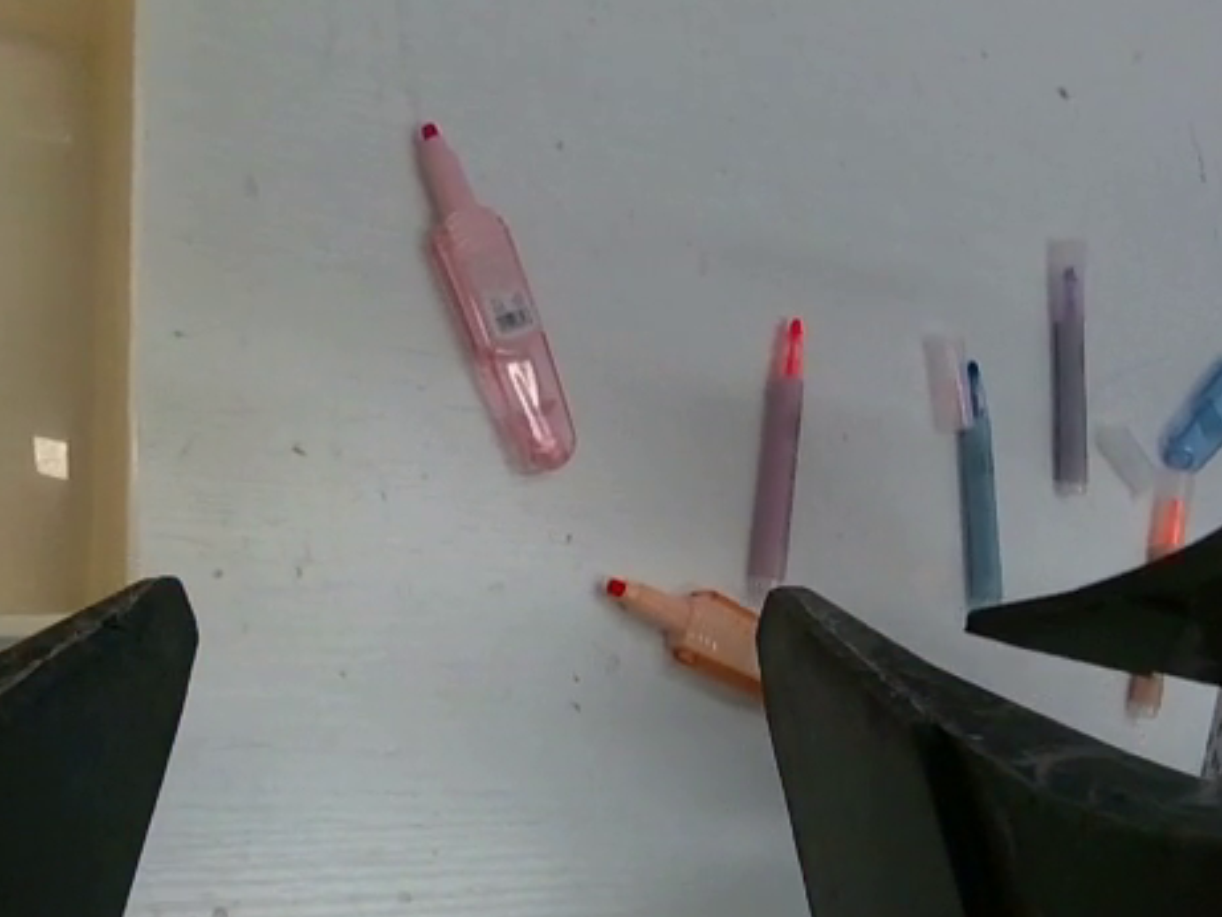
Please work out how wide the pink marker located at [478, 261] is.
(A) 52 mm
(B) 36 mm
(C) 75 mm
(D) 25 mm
D
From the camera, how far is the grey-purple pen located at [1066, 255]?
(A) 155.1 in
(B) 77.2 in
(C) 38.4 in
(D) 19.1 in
D
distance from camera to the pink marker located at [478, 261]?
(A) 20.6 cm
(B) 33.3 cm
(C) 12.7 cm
B
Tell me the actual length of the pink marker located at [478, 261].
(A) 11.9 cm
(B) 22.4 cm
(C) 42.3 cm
A
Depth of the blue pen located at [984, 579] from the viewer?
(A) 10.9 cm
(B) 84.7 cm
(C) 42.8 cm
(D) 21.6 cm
C
